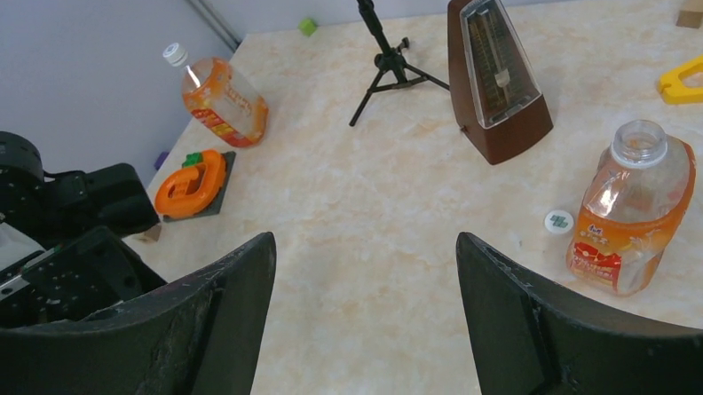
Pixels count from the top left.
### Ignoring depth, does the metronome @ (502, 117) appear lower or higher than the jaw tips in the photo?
higher

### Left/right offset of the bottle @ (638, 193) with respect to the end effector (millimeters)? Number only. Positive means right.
180

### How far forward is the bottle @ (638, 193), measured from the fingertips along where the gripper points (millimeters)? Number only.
79

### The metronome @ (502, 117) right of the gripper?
yes

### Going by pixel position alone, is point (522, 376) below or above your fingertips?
below

